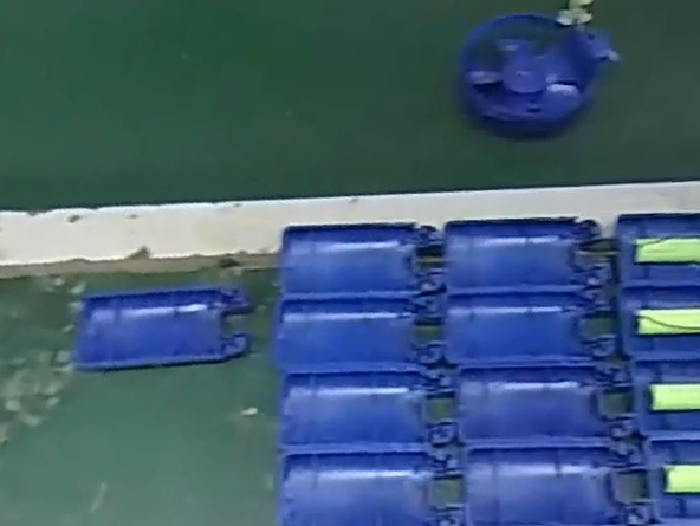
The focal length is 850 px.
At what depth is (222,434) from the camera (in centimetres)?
46.7

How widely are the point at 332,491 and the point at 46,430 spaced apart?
6.43 inches

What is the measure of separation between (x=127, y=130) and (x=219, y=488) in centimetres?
40.2

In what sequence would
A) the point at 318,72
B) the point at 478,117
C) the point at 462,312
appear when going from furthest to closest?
1. the point at 318,72
2. the point at 478,117
3. the point at 462,312

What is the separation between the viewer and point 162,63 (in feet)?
2.475

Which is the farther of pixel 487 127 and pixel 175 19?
pixel 175 19

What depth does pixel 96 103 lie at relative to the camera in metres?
0.754

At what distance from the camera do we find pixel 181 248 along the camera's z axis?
519 millimetres

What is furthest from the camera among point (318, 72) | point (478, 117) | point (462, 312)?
point (318, 72)

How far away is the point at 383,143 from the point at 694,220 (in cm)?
28.5

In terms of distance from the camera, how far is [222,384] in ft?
1.570

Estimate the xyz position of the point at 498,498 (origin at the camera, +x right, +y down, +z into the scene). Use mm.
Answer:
(78, 124, 441)

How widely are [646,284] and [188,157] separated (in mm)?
423

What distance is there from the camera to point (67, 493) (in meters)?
0.461

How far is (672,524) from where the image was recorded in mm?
422

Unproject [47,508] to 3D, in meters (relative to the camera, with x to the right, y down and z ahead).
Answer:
(-0.161, 0.131, 0.457)

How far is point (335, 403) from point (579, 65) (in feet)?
0.904

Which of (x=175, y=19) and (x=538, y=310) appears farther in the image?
(x=175, y=19)

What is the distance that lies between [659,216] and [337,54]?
1.081ft

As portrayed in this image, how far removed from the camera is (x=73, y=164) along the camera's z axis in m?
0.748

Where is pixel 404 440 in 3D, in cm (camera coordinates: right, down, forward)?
(2.9, 9.5, 45.2)

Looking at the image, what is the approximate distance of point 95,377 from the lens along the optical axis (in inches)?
19.13

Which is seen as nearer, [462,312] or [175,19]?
[462,312]
